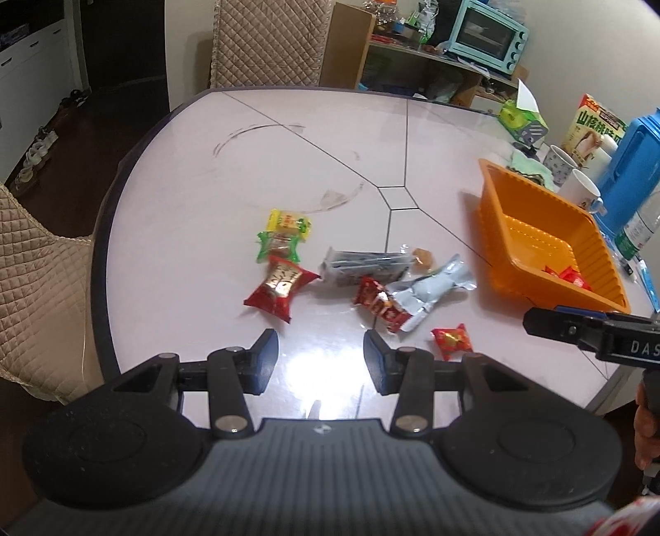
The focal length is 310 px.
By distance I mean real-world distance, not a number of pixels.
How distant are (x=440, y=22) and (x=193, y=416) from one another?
153.6 cm

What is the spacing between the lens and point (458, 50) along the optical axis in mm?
1001

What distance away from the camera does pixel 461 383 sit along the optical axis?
83mm

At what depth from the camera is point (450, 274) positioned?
0.981 feet

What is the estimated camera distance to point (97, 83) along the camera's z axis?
1915mm

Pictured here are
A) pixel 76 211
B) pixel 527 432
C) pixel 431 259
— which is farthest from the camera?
pixel 76 211

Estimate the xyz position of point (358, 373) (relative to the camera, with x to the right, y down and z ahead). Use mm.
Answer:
(30, 95, 247)

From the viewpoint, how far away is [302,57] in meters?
0.994

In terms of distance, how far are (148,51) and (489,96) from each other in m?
2.599

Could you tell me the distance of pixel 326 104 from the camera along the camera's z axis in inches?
21.47

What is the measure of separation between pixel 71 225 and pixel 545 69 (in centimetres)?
238.2

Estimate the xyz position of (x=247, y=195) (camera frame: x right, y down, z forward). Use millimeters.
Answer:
(-89, -78, 352)

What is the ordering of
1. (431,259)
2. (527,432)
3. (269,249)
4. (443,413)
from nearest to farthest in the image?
1. (527,432)
2. (443,413)
3. (269,249)
4. (431,259)

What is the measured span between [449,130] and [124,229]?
634mm

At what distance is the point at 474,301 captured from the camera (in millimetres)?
315

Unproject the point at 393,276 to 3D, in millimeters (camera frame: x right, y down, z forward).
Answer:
(66, 15, 281)

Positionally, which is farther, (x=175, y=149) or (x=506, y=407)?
(x=175, y=149)

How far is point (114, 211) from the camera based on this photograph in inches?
12.01

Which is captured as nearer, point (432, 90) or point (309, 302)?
point (309, 302)

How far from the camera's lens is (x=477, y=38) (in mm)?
977

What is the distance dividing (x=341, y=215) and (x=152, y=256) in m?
0.216

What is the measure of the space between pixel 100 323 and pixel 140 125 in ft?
6.512
